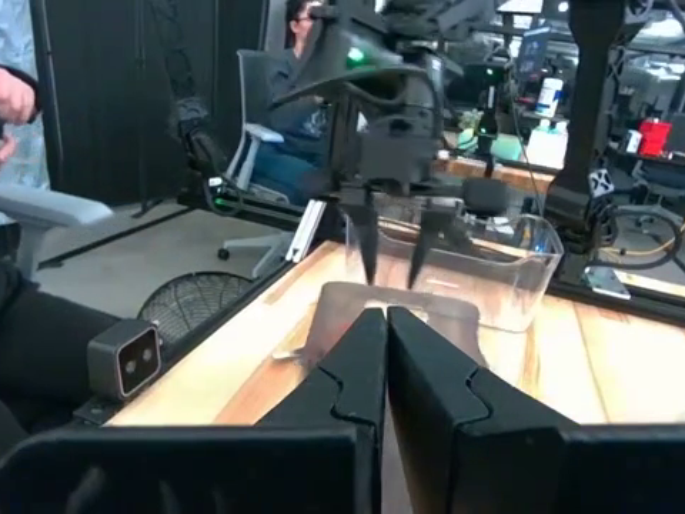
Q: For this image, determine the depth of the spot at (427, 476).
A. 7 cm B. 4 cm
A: A.
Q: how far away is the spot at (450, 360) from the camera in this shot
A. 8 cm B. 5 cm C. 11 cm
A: A.
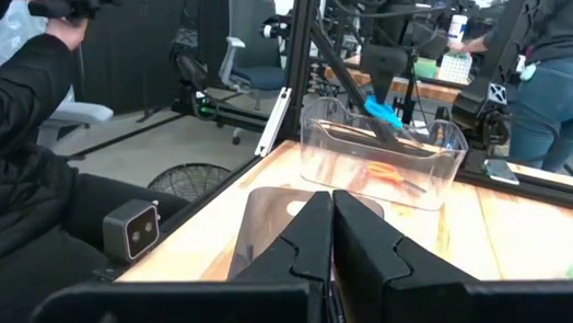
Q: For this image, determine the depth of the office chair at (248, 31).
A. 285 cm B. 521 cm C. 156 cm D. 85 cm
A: A.
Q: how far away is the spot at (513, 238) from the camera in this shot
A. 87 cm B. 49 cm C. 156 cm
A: B.
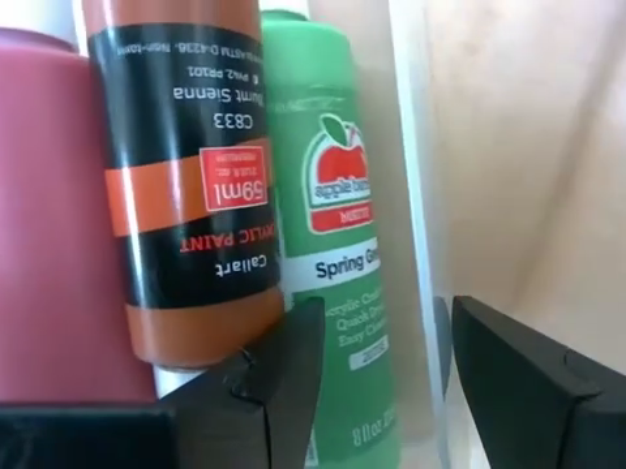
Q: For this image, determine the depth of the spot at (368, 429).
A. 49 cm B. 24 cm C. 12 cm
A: C.
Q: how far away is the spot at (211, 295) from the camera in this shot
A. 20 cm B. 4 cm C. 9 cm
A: C.
